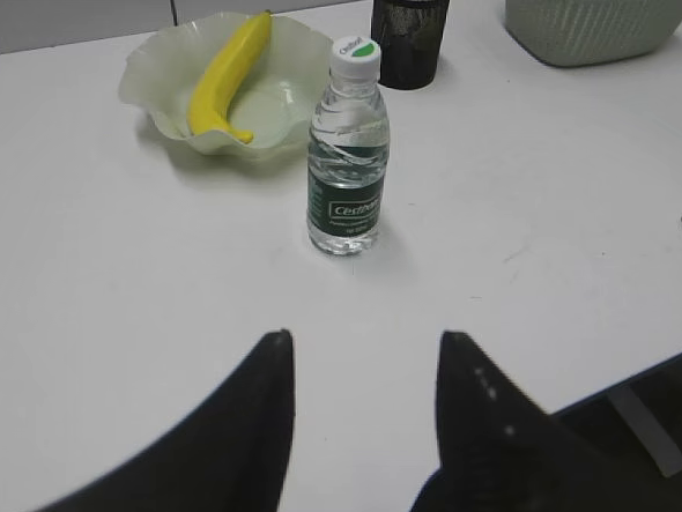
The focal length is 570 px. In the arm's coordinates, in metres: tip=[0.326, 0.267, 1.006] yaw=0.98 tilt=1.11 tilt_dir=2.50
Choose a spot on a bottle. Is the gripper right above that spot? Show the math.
Bottle: pixel (349, 149)
Spot straight below the gripper: below the picture
Error right in the picture ≈ 0.006 m
Error up in the picture ≈ 0.230 m
Picture right, in the arm's axes = (cos(yaw), sin(yaw)) = (cos(0.98), sin(0.98)) = (0.557, 0.830)
Picture up, in the arm's axes = (-sin(yaw), cos(yaw)) = (-0.830, 0.557)
Move = error right · picture right + error up · picture up = 0.006 · (0.557, 0.830) + 0.230 · (-0.830, 0.557) = (-0.188, 0.133) m
Target = tip + move = (0.326, 0.267) + (-0.188, 0.133) = (0.138, 0.400) m
Distance to move = √((-0.188)² + 0.133²) = 0.230 m
Lined up (within 0.02 m)? 0.230 ≥ 0.02, so no
